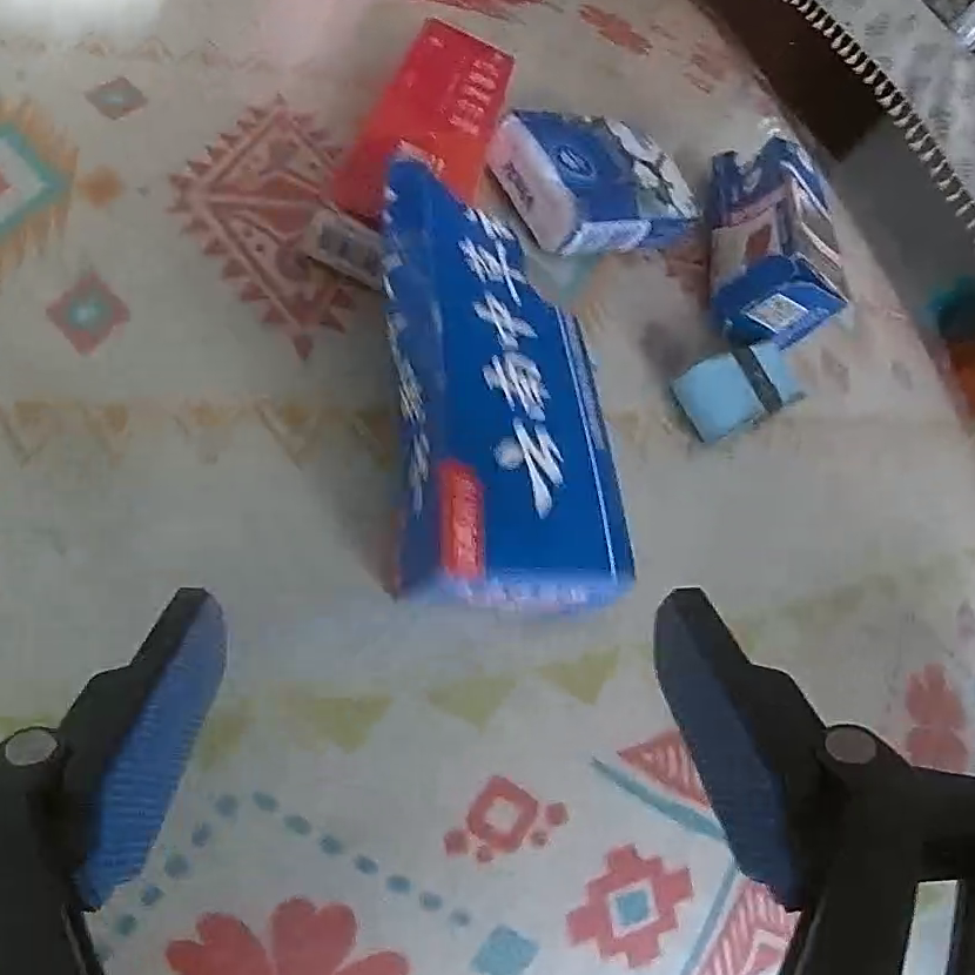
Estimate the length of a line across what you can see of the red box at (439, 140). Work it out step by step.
Actual size: about 4.1 cm
Edges: (372, 105), (484, 164)
Size in pixels = sqrt((484 - 372)^2 + (164 - 105)^2) = 127 px
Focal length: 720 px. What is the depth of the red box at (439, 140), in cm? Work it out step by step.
Depth = focal length * actual size / size in pixels = 720 * 4.1 / 127 = 23.2 cm
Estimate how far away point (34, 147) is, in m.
0.187
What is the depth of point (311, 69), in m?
0.258
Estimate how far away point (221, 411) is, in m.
0.171
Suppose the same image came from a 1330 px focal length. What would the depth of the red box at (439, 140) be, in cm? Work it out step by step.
Depth = focal length * actual size / size in pixels = 1330 * 4.1 / 127 = 42.9 cm
